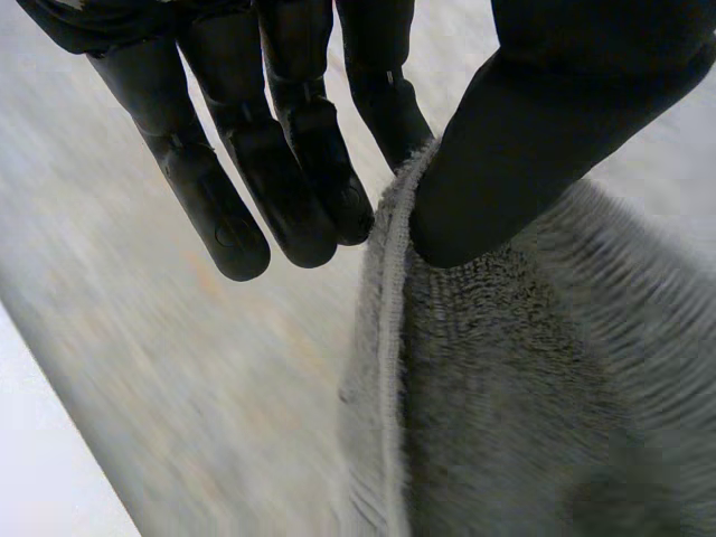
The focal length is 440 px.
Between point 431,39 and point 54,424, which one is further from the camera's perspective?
point 431,39

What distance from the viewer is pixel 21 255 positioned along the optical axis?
563 millimetres

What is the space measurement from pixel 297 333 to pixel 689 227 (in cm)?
56.2

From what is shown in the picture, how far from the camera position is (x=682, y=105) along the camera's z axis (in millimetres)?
658

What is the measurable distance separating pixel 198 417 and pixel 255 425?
0.227ft

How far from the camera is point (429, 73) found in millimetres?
656

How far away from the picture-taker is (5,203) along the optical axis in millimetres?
579

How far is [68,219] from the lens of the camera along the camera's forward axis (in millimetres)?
577

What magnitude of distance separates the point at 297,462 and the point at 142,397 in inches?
7.95

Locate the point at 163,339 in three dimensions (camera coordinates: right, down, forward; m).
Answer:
(-0.243, 0.084, 0.544)

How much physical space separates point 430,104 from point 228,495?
582 millimetres

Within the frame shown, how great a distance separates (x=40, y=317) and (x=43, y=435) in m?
0.143

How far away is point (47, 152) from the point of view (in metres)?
0.598

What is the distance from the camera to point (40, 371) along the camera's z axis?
1.727ft

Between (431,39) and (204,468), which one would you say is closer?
(204,468)

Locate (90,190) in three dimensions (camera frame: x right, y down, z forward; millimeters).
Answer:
(-363, -110, 588)

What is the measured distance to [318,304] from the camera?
1.846 ft

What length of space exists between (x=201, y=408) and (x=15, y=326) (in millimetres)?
257

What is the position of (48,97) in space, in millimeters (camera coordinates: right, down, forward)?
(-441, -248, 618)

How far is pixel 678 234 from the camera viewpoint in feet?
1.991

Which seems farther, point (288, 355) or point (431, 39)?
point (431, 39)
